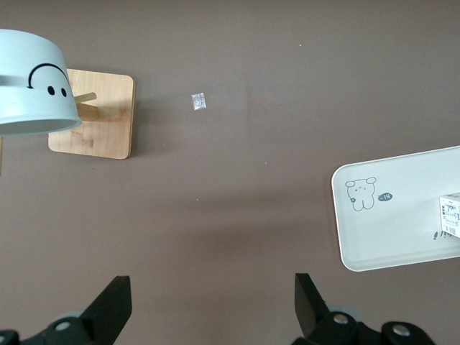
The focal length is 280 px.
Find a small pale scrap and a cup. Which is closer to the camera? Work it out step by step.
Small pale scrap: pixel (199, 101), depth: about 53.1 cm
Cup: pixel (31, 93), depth: about 26.2 cm
Depths: 26.2 < 53.1
Closer: cup
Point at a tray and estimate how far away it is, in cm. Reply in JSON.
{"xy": [392, 230], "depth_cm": 54.7}
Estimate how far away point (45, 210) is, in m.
0.57
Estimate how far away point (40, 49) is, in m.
0.27
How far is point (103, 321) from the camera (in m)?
0.12
